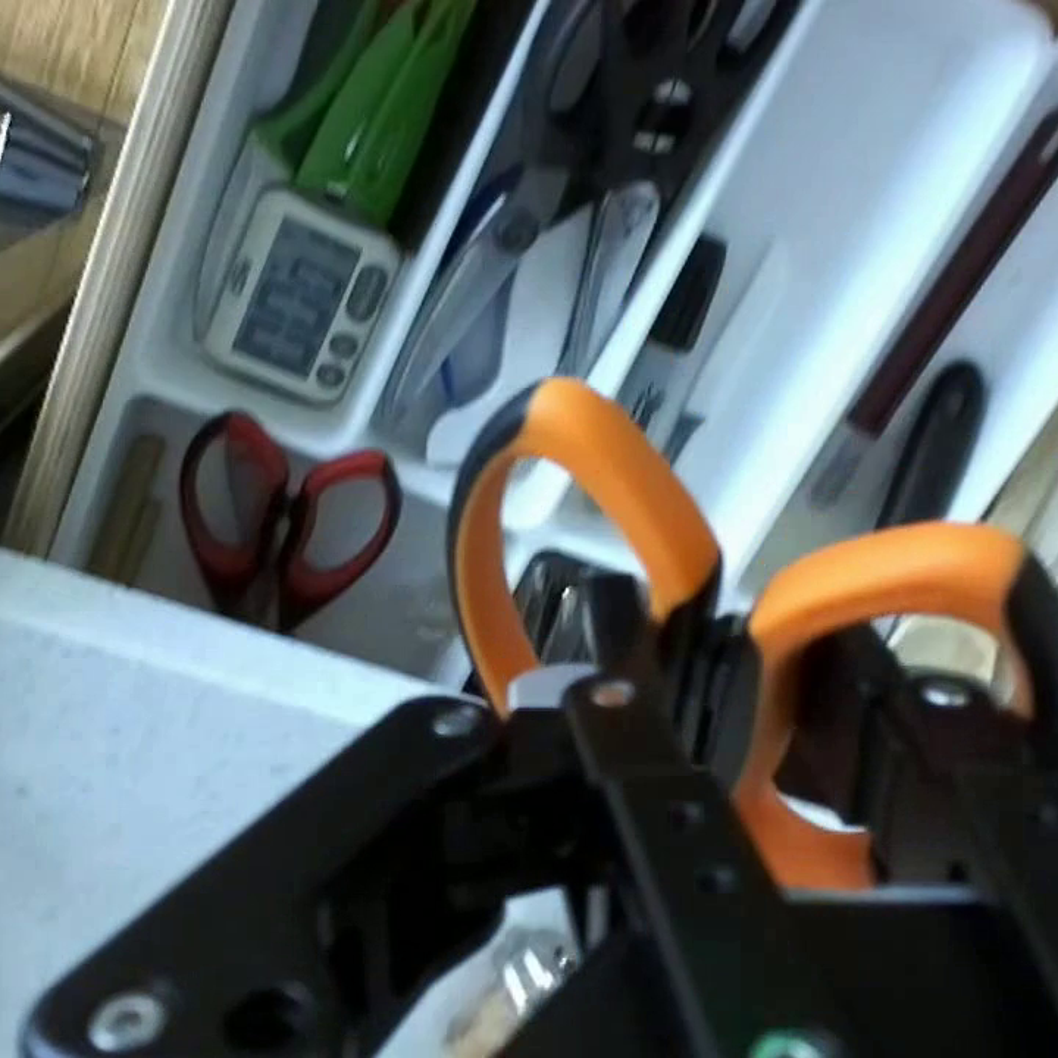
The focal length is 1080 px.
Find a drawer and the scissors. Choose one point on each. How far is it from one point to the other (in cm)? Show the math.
Drawer: at (900, 100), depth ≈ 45.3 cm
Scissors: at (260, 541), depth ≈ 47.9 cm
Offset in the image plane ≈ 33.1 cm
Depth offset = 47.9 − 45.3 = 2.6 cm
Total distance = √(offset in the image plane² + depth offset²) = √(33.1² + 2.6²) = 33.2 cm
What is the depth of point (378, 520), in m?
0.486
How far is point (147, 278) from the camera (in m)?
0.414
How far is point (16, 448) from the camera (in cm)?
47.8
